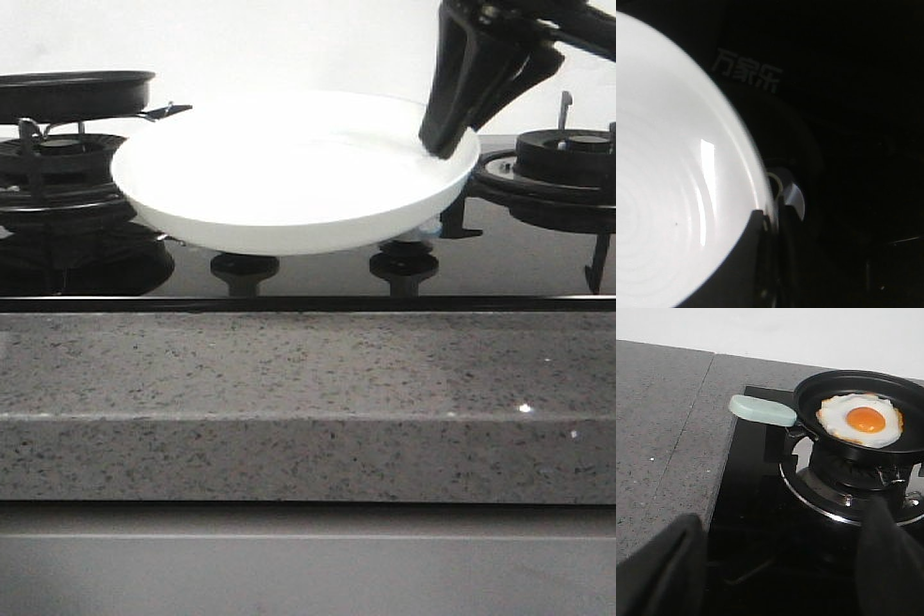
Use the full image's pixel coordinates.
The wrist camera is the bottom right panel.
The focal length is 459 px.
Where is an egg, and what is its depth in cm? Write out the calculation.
Position in the image: (860, 419)
Opposite edges: (822, 406), (901, 429)
Size in the image = sqrt((901 - 822)**2 + (429 - 406)**2) = 82 px
Real size ~ 8.5 cm
Depth = focal length * real size / size in the image = 459 * 8.5 / 82 = 47.6 cm
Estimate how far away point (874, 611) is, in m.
0.111
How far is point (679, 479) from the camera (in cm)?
47.8
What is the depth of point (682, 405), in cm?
59.6
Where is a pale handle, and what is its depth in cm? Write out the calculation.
Position in the image: (762, 409)
Opposite edges: (728, 404), (797, 418)
Size in the image = sqrt((797 - 728)**2 + (418 - 404)**2) = 70 px
Real size ~ 6.3 cm
Depth = focal length * real size / size in the image = 459 * 6.3 / 70 = 41.3 cm
